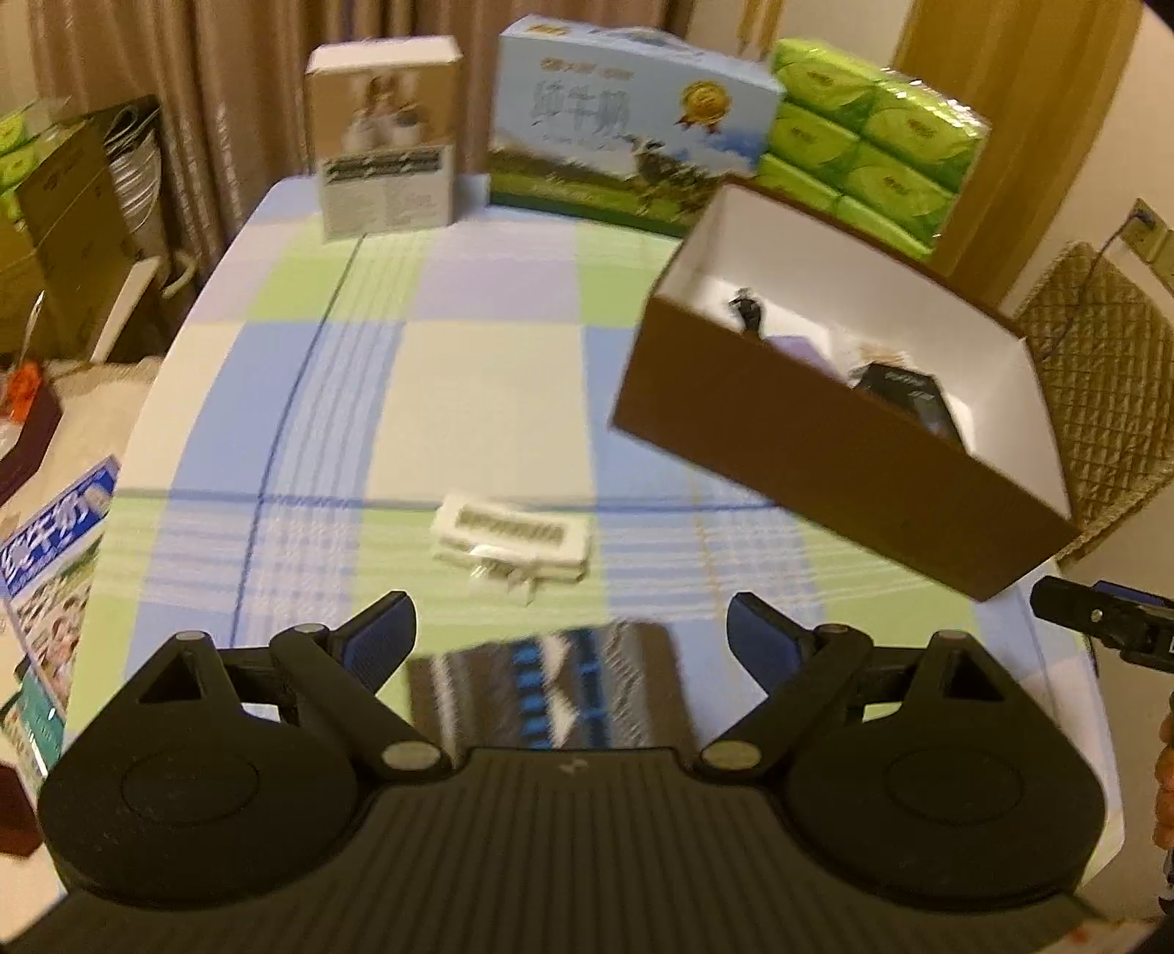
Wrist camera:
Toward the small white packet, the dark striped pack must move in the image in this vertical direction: up.
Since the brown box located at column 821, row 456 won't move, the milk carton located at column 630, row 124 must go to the right in the image to meet it.
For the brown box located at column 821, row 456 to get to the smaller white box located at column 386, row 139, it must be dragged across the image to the left.
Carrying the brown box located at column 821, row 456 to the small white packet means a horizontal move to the left in the frame.
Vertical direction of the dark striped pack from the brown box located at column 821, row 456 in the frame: down
